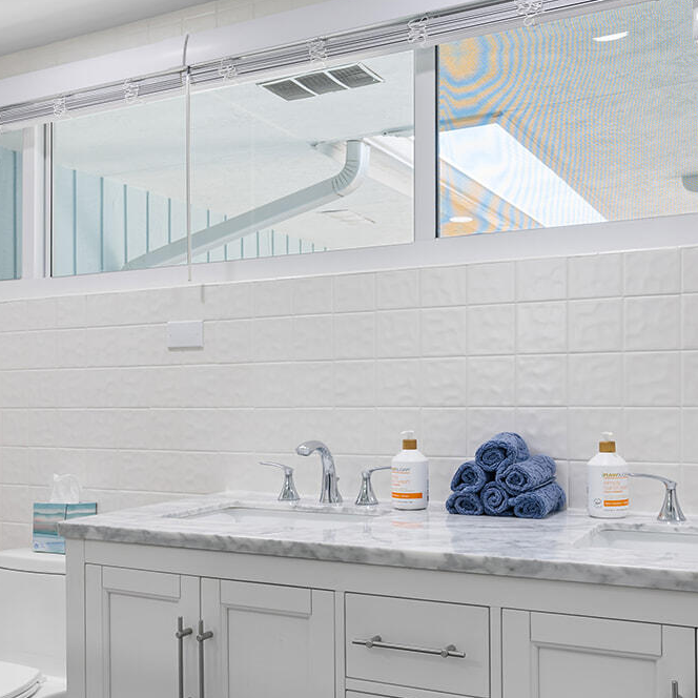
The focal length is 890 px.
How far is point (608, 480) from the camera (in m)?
1.72
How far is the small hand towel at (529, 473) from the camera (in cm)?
178.8
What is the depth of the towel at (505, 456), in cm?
183.7
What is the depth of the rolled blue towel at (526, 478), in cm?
178.8
